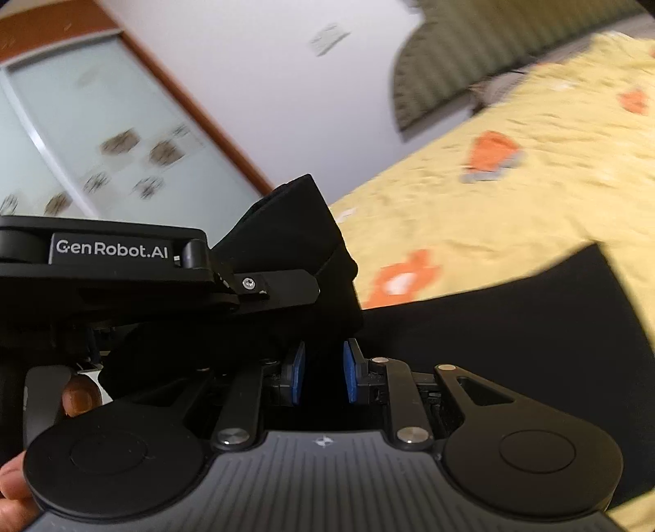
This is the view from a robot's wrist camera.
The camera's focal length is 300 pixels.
3D distance between the surface at column 346, row 143 and the surface at column 102, row 211: 109.1 cm
the surface at column 346, row 143 range from camera: 133.0 cm
depth of the surface at column 102, row 211: 91.6 cm
